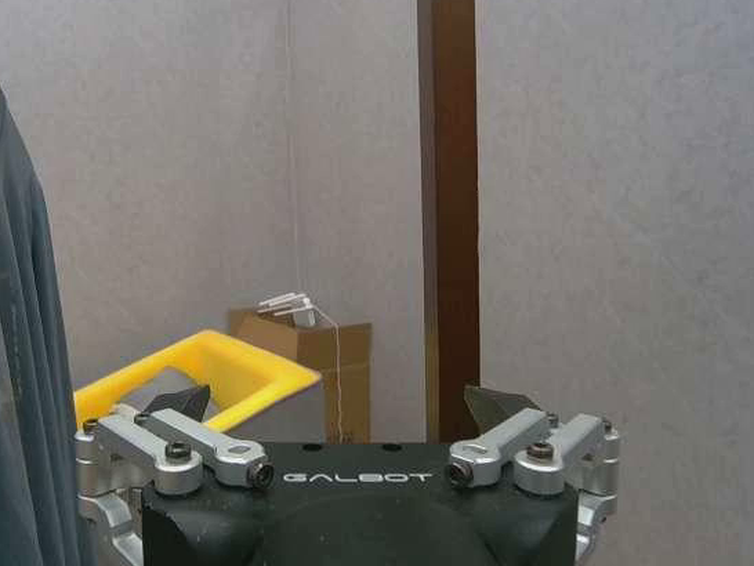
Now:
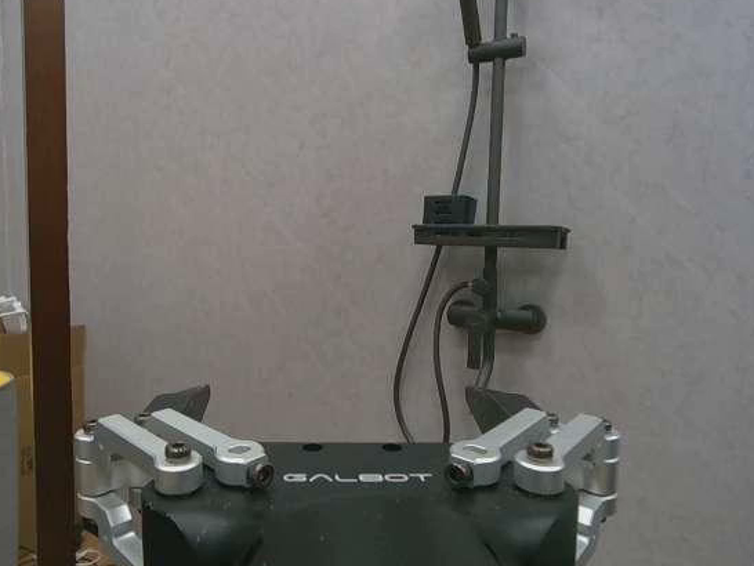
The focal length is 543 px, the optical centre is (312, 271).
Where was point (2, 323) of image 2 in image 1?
[292, 319]
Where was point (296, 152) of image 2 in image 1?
[635, 123]
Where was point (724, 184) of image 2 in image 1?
out of view
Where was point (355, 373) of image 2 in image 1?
[732, 400]
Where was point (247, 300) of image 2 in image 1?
[565, 301]
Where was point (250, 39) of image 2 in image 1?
out of view
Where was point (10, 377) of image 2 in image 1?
[318, 375]
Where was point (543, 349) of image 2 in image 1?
out of view
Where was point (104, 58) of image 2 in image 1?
[387, 51]
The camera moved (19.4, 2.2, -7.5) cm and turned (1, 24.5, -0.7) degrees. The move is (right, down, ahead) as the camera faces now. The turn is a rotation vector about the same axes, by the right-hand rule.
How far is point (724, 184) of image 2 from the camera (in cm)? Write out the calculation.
In image 1: out of view, so can't triangulate
Depth ≈ 90.5 cm
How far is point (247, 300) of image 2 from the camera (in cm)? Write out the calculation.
In image 1: (565, 301)
Lens distortion: small
With the camera's turn undone = (565, 301) rotated by (-1, -24.5, 0.7) degrees = (316, 309)
Shift in x = 316 − 247 = 69 px
Pixels from centre = 316 − 312 = 4 px
Depth = (focal length × move right − pixels from centre × move ahead) ÷ shift = (543 × 19.4 − 4 × (-7.5)) ÷ 69 = (10534.2 − (-30)) ÷ 69 = 10564.2 ÷ 69 = 153.1 cm
